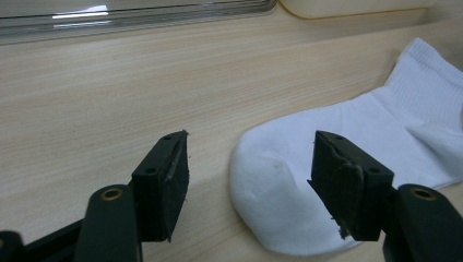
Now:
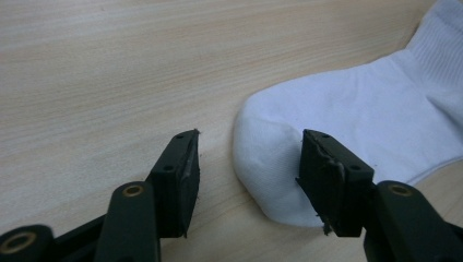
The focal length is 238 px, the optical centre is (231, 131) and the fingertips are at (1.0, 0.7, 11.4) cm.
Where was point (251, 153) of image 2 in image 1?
[245, 186]
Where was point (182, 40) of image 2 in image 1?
[184, 83]
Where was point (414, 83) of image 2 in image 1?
[393, 116]
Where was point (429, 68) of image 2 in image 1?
[407, 102]
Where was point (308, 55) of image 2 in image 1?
[297, 93]
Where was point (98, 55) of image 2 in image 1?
[110, 98]
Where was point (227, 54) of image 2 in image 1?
[224, 94]
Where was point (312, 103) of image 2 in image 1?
[301, 137]
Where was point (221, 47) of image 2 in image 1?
[218, 88]
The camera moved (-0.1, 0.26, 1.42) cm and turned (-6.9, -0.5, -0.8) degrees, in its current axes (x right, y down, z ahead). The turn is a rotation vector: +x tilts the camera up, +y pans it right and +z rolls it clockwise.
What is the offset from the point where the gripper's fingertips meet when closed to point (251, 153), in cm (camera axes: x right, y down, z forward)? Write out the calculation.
In image 1: (245, 186)
Lens distortion: small
Corrected for the turn = (245, 186) rotated by (6.9, 0.5, 0.8) degrees = (246, 157)
Disparity in x = 246 - 251 = -5 px, too small to triangulate
Estimated depth ≈ 11.7 cm
Right of the camera = (x - centre x) * depth / focal length = (251 - 231) * 11.7 / 238 = 1.0 cm
Down from the camera = (y - centre y) * depth / focal length = (153 - 131) * 11.7 / 238 = 1.1 cm
Offset = (right, down, depth) - fingertips = (1.0, 1.1, 11.7) - (1.0, 0.7, 11.4) = (0.0, 0.4, 0.3) cm
Between the fingers? yes
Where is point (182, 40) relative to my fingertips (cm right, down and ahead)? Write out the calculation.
In image 1: (184, 83)
Lens distortion: small
Corrected for the turn = (184, 83) rotated by (6.9, 0.5, 0.8) degrees = (186, 52)
Disparity in y = 52 - 40 = 12 px
Pixels from centre = 52 - 131 = -79 px
Depth = (focal length * move down - pixels from centre * move ahead) / disparity = (238 * 0.26 - (-79) * 1.42) / 12 = (61.88 - (-112.18)) / 12 = 174.06 / 12 = 14.5 cm
Right of the camera = (x - centre x) * depth / focal length = (182 - 231) * 14.5 / 238 = -3.0 cm
Down from the camera = (y - centre y) * depth / focal length = (40 - 131) * 14.5 / 238 = -5.5 cm
Offset = (right, down, depth) - fingertips = (-3.0, -5.5, 14.5) - (1.0, 0.7, 11.4) = (-4.0, -6.2, 3.1) cm
Between the fingers? no
